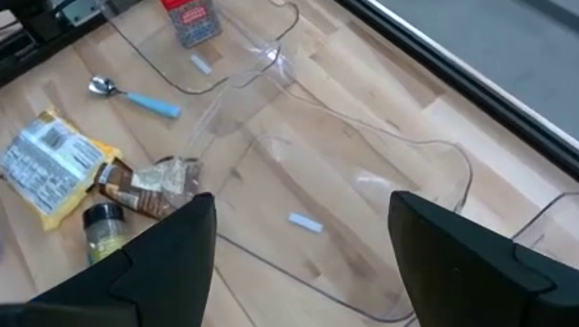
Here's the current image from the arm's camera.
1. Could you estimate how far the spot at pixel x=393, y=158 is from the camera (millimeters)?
Its depth is about 498 millimeters.
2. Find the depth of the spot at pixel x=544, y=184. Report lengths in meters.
It's roughly 0.463 meters from the lens.
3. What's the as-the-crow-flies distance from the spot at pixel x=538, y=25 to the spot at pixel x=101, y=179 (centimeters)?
About 171.6 centimeters apart.
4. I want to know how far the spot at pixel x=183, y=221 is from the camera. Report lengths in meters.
Approximately 0.088 meters.
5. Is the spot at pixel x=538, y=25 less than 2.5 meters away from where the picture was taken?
Yes.
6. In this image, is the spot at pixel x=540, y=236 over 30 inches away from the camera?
No.
